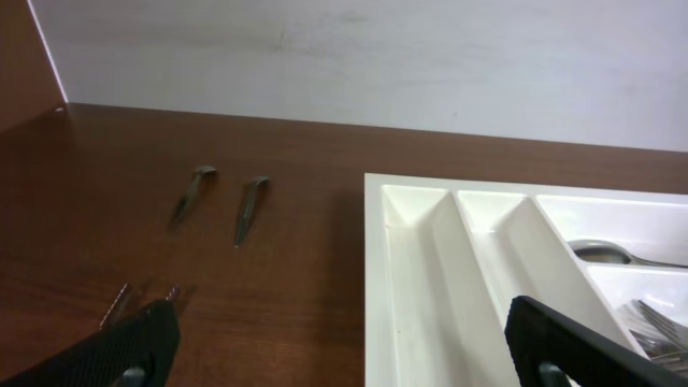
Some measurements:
[request] To get farther from the metal spoon at pixel (596, 251), which way should the gripper slide sideways in the camera's view, left or right?
[reply] Left
[request] Suppose a grasp at the current spot misses the fork at pixel (672, 329). Seen from the camera, which side of the empty grasp is the fork at pixel (672, 329) on, left or right?
[reply] Right
